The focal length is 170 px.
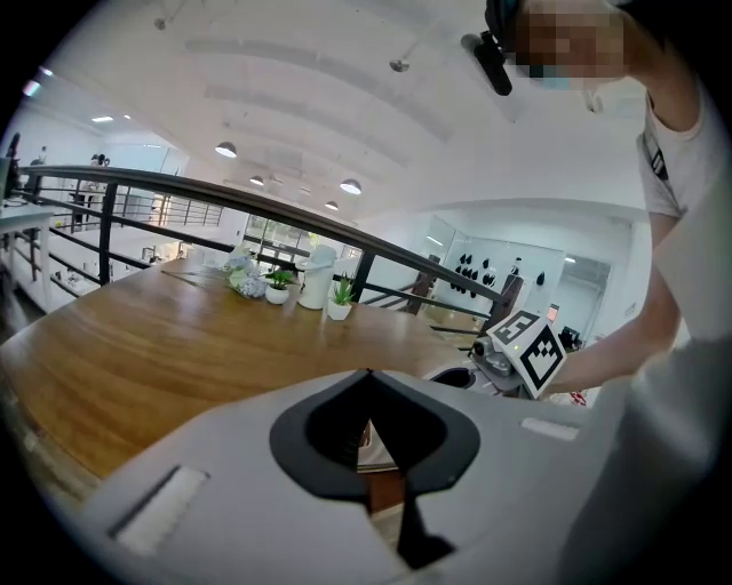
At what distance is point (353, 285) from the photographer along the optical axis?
0.817 m

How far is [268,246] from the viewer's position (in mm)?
5504

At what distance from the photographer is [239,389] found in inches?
6.65

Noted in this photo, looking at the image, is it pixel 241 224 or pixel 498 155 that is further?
pixel 241 224

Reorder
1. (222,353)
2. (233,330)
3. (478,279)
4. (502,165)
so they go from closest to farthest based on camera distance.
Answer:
(222,353) → (233,330) → (502,165) → (478,279)

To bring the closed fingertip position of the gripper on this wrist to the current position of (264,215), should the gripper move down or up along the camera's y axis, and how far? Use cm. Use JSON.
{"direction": "up", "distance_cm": 34.0}

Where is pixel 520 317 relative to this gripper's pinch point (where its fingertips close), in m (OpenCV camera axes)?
(0.189, -0.017, 0.069)

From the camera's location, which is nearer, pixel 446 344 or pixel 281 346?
pixel 281 346

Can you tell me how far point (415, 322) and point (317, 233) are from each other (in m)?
0.556

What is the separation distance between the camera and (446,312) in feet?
11.903

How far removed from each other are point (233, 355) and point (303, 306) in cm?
26.7

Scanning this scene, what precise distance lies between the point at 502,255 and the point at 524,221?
0.911 meters

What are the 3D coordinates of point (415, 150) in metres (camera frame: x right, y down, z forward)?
(1.003, -2.955, 3.017)

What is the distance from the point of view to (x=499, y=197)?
1722 mm

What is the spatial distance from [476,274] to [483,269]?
21.8cm

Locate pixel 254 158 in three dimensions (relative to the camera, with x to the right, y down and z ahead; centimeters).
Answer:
(-340.5, -391.2, 385.0)

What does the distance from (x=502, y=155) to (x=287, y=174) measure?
18.517ft

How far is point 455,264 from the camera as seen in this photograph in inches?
174.82

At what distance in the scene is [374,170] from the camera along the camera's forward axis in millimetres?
4037

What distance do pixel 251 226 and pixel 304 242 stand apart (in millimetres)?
2075

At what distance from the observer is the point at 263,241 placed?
5394 mm

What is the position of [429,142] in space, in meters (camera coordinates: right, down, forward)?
(1.207, -2.914, 2.701)

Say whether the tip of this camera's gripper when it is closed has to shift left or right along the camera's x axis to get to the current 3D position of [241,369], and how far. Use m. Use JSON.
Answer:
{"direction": "left", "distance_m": 0.187}

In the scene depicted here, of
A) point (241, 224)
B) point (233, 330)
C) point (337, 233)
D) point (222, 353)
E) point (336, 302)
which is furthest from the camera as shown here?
point (241, 224)

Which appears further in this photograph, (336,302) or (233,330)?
(336,302)

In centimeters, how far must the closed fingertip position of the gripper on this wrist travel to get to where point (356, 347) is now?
27.6

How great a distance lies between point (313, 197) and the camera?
5426 mm
